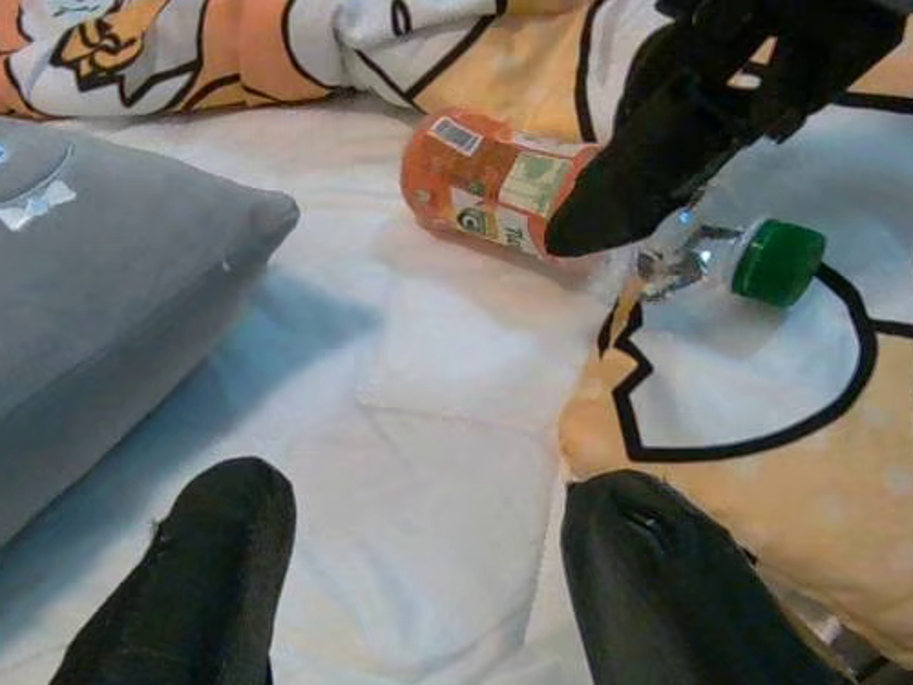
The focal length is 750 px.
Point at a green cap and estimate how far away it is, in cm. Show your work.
Location: (778, 263)
Edges: (746, 247), (811, 279)
Apparent size = √((811 − 746)² + (279 − 247)²) = 72 px
True size ≈ 2.7 cm
Distance from the camera = focal length × true size ÷ apparent size = 750 × 2.7 ÷ 72 = 28.1 cm
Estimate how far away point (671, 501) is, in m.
0.09
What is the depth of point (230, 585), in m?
0.07
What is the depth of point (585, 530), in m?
0.10
